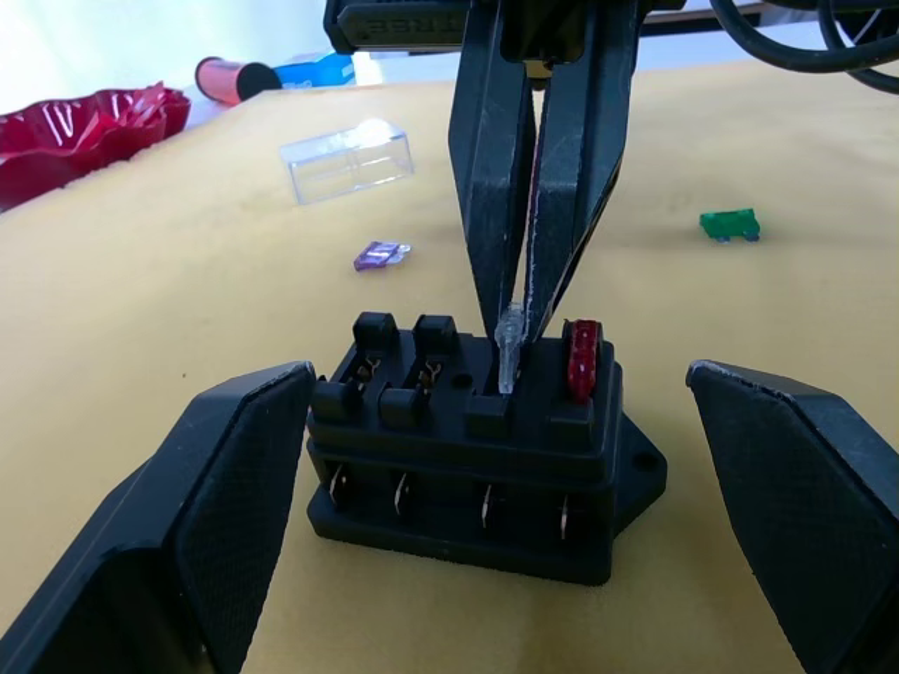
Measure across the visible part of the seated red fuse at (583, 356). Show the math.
Real size: about 1.6 cm
Opposite edges: (580, 403), (586, 321)
Size in pixels = sqrt((586 - 580)^2 + (403 - 321)^2) = 82 px
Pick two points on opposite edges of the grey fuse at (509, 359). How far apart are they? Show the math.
Real size: about 1.9 cm
Opposite edges: (509, 305), (509, 393)
Size in pixels = 393 - 305 = 88 px
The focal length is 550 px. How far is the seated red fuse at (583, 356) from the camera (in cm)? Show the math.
Depth = focal length * real size / size in pixels = 550 * 1.6 / 82 = 10.7 cm
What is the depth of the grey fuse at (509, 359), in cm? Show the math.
Depth = focal length * real size / size in pixels = 550 * 1.9 / 88 = 11.9 cm
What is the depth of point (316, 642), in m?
0.104
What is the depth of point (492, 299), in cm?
11.8
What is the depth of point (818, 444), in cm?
6.6
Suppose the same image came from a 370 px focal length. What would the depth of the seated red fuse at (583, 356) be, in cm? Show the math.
Depth = focal length * real size / size in pixels = 370 * 1.6 / 82 = 7.2 cm
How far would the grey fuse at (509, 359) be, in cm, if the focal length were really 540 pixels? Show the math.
Depth = focal length * real size / size in pixels = 540 * 1.9 / 88 = 11.7 cm
